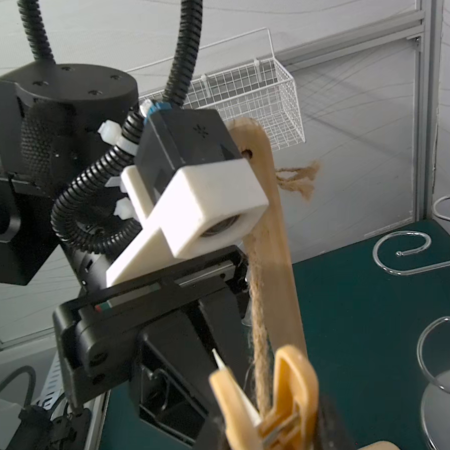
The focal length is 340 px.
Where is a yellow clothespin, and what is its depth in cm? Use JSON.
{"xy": [272, 442], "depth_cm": 7.5}
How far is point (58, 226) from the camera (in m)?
0.171
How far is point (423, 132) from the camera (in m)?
0.658
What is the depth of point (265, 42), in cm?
54.1
